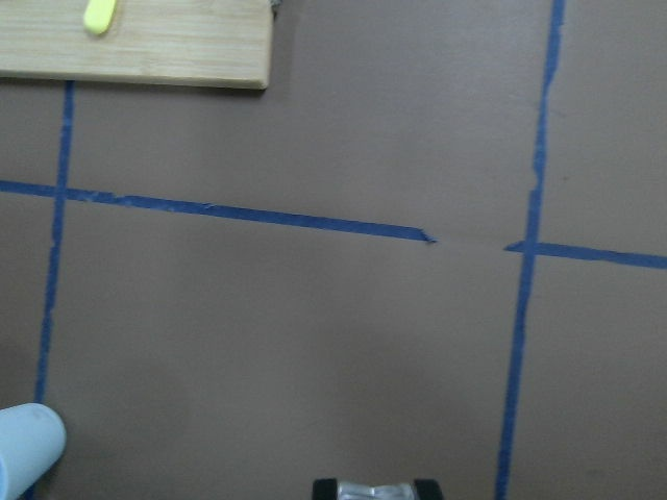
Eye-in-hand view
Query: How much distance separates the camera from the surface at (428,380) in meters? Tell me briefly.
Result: Measured from the camera, the surface at (428,380) is 0.389m away.
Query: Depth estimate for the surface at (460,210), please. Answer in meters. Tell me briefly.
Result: In camera coordinates, the surface at (460,210) has a depth of 0.386m.
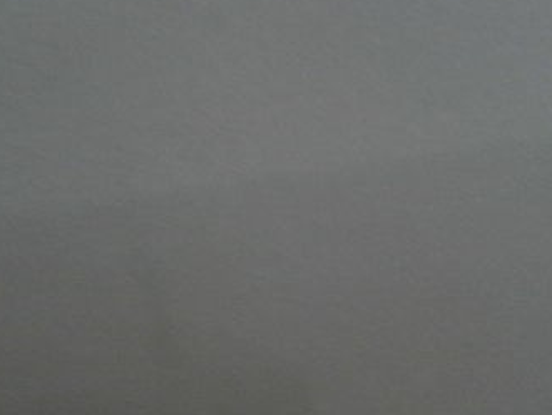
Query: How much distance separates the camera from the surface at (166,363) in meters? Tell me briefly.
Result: Measured from the camera, the surface at (166,363) is 0.209m away.
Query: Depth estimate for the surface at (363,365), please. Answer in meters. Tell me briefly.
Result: In camera coordinates, the surface at (363,365) has a depth of 0.206m.
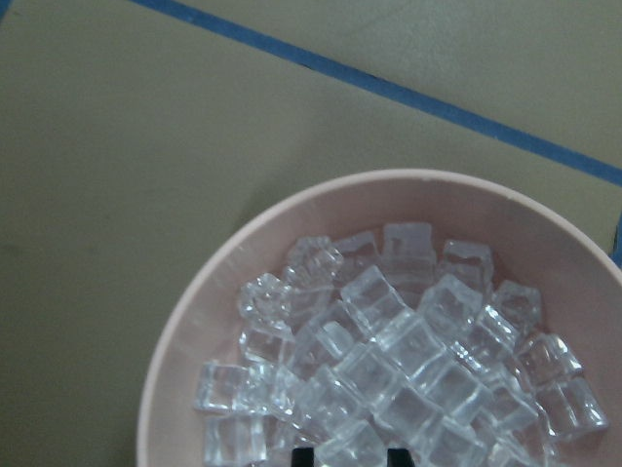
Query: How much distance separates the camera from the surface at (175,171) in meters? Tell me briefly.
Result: Measured from the camera, the surface at (175,171) is 0.271m away.
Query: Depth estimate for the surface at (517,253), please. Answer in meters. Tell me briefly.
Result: In camera coordinates, the surface at (517,253) has a depth of 0.204m.
